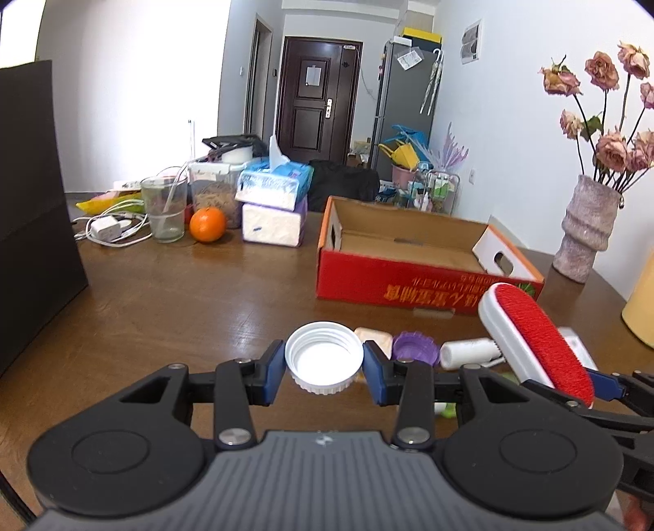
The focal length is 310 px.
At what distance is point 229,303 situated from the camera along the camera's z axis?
0.360 meters

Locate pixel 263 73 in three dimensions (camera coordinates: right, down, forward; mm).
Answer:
(-803, -2591, 3316)

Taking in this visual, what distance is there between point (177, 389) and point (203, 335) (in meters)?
0.248

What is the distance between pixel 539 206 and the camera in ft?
3.428

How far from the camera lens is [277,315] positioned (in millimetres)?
352

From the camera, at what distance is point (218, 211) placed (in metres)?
0.486

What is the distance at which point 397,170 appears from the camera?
2650 mm

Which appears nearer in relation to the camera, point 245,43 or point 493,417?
point 493,417

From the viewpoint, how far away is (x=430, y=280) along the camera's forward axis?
0.361m

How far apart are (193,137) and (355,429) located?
2.825 metres

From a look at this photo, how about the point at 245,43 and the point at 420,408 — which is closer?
the point at 420,408

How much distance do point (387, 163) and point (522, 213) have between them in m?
1.868

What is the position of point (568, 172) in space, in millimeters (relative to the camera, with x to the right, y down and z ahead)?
(921, -381, 838)

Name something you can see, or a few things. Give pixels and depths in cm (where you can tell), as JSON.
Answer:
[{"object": "black paper bag", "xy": [33, 204]}, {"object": "wooden table", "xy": [164, 294], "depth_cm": 35.6}, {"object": "glass", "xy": [164, 208]}, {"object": "white screw lid", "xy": [324, 358], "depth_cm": 14.7}, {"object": "purple lid", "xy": [415, 347], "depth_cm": 30.3}]

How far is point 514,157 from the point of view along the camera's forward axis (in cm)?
125.1

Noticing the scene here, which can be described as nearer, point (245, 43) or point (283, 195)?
point (283, 195)

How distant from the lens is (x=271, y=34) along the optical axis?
305.8 cm

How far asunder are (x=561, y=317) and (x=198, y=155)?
9.359ft
